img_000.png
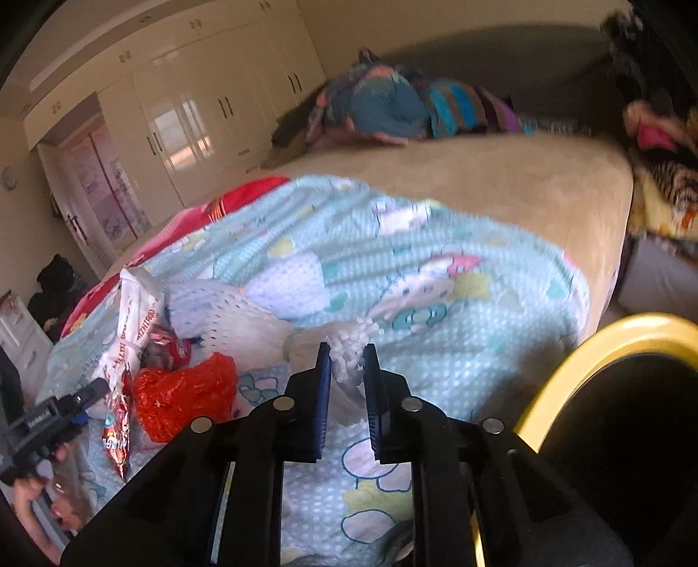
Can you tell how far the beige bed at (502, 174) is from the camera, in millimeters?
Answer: That's 436 millimeters.
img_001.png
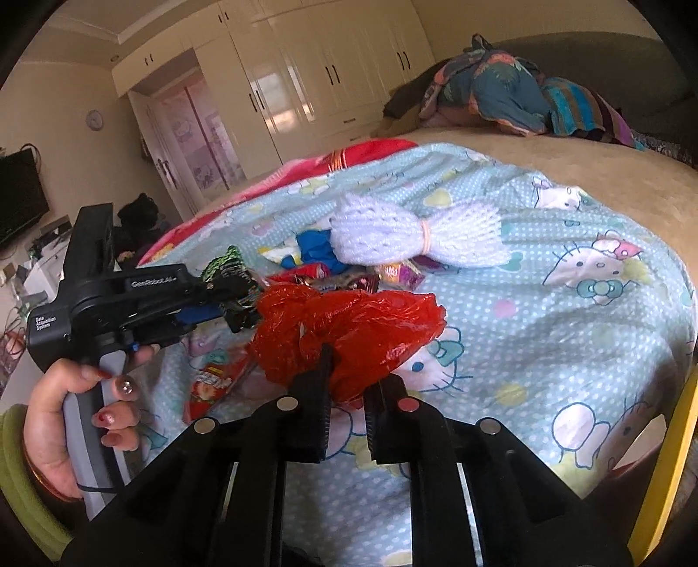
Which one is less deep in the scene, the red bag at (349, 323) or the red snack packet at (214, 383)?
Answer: Pretty sure it's the red bag.
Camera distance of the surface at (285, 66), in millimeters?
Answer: Around 1913 millimeters.
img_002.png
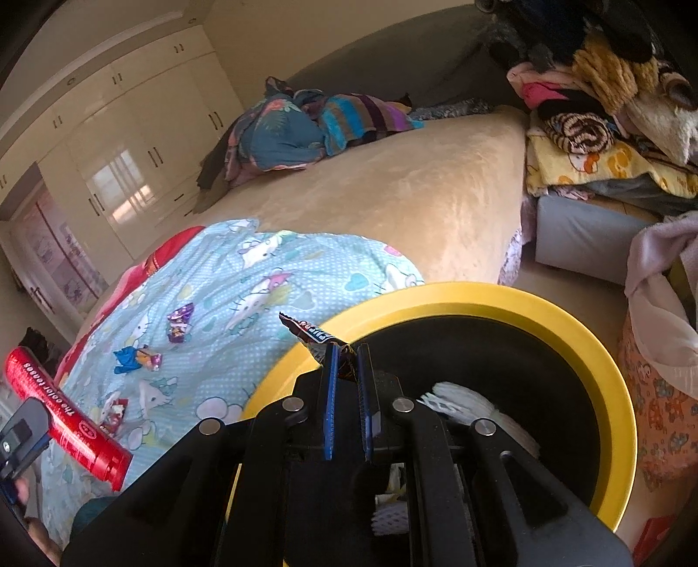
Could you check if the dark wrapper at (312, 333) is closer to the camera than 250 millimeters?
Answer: yes
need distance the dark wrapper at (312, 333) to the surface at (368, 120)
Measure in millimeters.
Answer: Close to 1020 millimeters.
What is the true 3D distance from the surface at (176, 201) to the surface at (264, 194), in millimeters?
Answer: My estimate is 2099 millimeters.
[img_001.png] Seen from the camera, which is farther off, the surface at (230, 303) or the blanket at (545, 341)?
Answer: I think the surface at (230, 303).
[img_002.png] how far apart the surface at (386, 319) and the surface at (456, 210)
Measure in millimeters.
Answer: ~294 millimeters
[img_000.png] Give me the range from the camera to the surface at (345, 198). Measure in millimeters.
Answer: About 404 millimeters from the camera.
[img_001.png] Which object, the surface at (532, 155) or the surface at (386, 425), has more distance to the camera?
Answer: The surface at (532, 155) is further.
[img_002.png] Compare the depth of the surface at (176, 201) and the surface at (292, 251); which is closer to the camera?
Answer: the surface at (292, 251)
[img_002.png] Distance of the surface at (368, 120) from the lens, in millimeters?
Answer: Its depth is about 903 millimeters.
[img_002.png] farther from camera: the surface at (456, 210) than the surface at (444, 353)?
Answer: yes
